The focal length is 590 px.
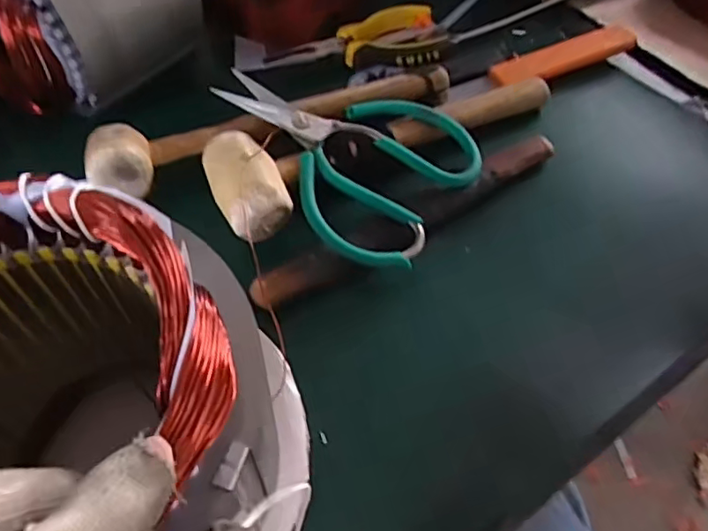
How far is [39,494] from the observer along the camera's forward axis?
0.492 ft

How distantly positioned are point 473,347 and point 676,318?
13.0cm

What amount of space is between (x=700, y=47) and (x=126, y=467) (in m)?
0.594

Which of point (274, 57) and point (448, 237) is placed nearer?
point (448, 237)

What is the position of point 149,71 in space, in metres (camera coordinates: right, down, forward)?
(-0.159, -0.150, 0.448)

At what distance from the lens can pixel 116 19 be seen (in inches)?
15.36

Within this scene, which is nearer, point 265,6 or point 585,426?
point 585,426

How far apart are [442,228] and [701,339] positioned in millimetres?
168

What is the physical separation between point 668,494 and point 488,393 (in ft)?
3.105

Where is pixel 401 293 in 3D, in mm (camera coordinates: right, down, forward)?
(29, 18, 383)

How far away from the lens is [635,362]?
358 mm

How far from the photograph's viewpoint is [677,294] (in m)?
0.393

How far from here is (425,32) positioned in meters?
0.523

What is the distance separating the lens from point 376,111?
41.6 centimetres

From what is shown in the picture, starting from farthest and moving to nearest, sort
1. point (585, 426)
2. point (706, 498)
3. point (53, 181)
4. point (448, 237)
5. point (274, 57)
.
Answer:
1. point (706, 498)
2. point (274, 57)
3. point (448, 237)
4. point (585, 426)
5. point (53, 181)

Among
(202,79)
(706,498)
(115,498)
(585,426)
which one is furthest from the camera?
(706,498)

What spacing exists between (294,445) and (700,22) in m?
0.514

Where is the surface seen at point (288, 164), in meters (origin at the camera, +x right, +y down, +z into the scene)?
(-0.044, -0.067, 0.390)

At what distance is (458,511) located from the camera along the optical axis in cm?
35.0

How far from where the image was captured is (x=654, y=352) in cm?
36.4

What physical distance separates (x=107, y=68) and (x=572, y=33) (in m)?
0.381

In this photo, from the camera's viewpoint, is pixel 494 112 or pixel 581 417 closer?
pixel 581 417

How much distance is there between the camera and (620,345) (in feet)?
1.196
